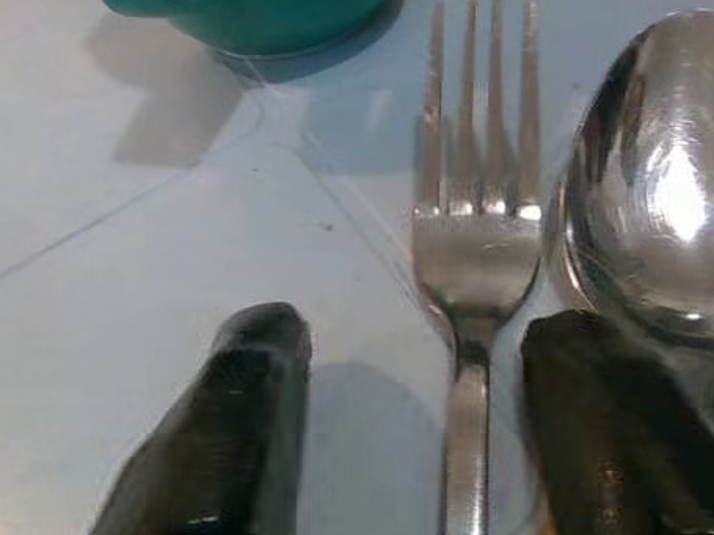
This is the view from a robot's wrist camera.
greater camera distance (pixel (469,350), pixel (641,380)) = pixel (469,350)
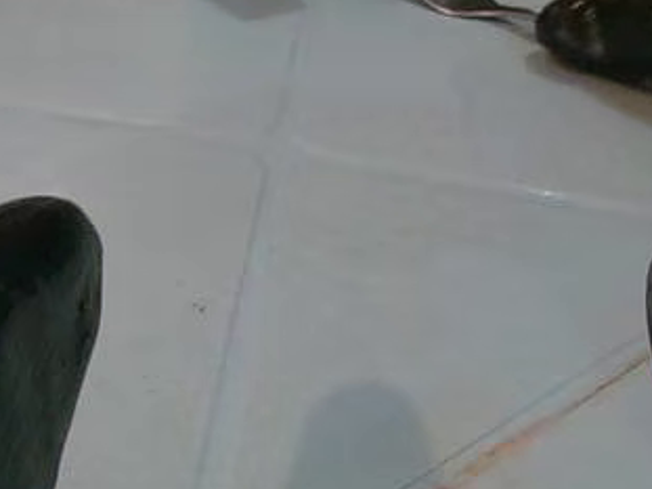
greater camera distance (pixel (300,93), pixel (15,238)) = pixel (300,93)
